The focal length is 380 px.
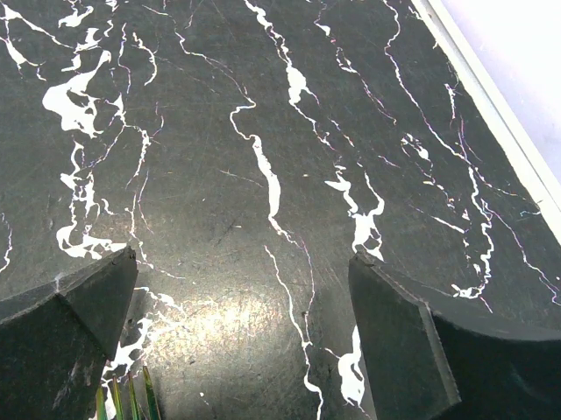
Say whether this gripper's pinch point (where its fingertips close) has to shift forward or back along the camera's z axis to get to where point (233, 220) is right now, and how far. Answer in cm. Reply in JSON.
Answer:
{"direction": "forward", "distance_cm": 3.7}

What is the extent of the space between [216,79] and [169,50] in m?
0.03

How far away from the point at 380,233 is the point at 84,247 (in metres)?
0.14

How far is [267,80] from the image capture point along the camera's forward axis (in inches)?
8.83

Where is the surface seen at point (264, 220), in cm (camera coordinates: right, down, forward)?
(-0.8, 0.5, 18.8)

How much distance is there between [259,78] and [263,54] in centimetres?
1.9

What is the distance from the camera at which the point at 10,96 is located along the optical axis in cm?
18.9

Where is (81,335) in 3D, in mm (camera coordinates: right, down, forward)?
(-54, 34, 99)

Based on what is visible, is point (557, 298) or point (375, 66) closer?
point (557, 298)

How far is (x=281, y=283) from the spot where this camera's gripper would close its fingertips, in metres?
0.04

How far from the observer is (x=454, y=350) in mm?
73

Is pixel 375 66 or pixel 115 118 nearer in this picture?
pixel 115 118

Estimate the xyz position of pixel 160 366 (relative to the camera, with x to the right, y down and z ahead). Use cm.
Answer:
(-4.9, 6.5, 15.3)

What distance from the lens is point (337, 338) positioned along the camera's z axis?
172 mm

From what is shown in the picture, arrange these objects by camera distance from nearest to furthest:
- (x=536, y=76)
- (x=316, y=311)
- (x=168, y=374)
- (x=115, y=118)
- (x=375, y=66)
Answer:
(x=168, y=374)
(x=316, y=311)
(x=115, y=118)
(x=375, y=66)
(x=536, y=76)

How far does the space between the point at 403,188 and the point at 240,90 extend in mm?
107

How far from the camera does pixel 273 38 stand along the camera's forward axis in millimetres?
239

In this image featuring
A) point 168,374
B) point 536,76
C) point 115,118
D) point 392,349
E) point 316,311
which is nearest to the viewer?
point 392,349

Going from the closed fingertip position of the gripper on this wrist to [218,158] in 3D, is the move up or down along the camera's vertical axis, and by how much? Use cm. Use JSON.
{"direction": "up", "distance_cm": 4.6}

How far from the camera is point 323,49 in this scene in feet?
0.80

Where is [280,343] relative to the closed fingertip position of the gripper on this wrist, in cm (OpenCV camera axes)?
(1.6, 3.9, 1.8)

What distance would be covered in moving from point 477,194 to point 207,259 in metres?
0.15

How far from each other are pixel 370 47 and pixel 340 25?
2.5 cm

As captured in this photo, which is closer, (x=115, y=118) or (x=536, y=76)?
(x=115, y=118)

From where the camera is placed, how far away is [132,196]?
7.10 inches

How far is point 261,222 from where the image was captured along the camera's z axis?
0.615 feet

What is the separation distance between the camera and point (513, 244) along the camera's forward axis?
0.21 metres
